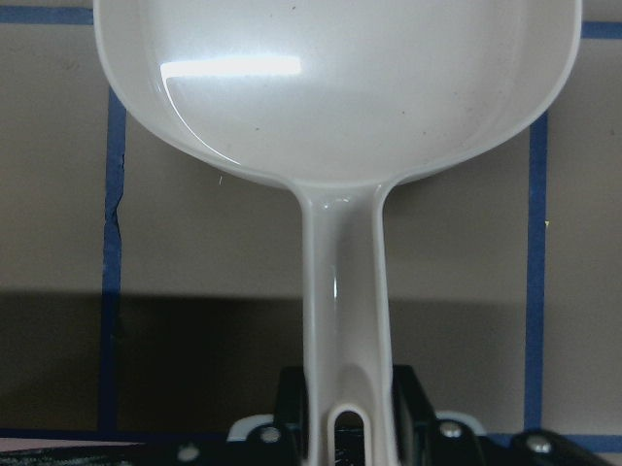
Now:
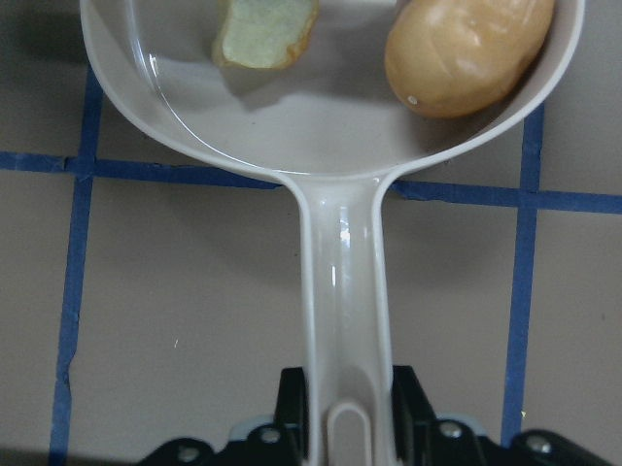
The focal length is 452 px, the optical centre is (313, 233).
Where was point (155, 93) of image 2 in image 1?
out of view
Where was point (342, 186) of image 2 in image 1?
moved
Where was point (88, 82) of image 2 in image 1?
out of view
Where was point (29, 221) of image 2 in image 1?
[68, 73]
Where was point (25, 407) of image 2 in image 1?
[75, 251]
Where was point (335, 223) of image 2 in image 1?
moved
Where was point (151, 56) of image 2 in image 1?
out of view
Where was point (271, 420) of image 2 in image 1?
on the gripper
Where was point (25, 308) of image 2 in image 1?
[70, 156]
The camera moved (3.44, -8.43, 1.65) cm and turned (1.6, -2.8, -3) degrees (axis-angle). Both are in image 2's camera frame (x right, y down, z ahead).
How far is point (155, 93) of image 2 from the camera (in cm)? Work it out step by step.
In image 1: out of view, so can't triangulate
Estimated depth ≈ 22.5 cm
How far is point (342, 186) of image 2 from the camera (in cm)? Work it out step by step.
In image 1: it moved, so can't triangulate
Estimated depth ≈ 16.5 cm
